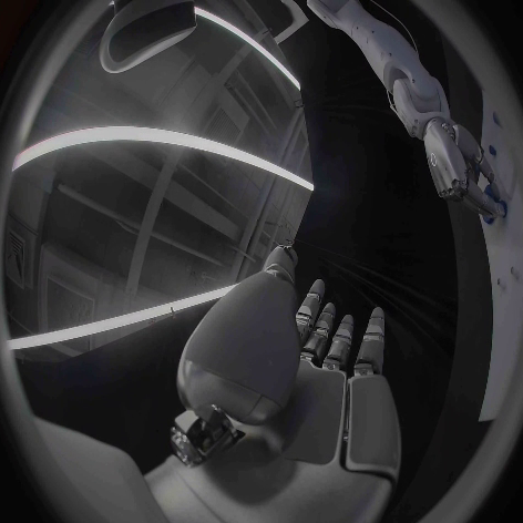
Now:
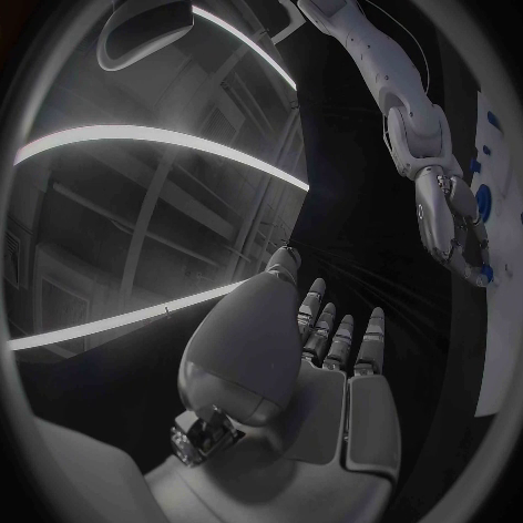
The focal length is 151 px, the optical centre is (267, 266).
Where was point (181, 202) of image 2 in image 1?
[186, 202]
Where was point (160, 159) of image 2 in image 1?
[164, 159]
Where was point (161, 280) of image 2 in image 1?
[166, 280]
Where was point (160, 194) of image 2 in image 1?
[165, 194]
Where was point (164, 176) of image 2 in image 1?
[169, 177]
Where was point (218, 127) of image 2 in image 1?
[223, 128]
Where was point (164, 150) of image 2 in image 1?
[169, 151]
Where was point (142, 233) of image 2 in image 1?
[147, 233]
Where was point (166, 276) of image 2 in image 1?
[171, 276]
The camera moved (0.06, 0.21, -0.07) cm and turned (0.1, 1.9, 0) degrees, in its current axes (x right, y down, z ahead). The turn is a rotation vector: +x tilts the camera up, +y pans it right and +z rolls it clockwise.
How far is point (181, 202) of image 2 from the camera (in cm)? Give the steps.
In image 1: (186, 202)
Lens distortion: too large to triangulate
Depth by eye ≈ 196.9 cm
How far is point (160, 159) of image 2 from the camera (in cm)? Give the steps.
In image 1: (164, 159)
Lens distortion: too large to triangulate
Depth by eye ≈ 162.3 cm
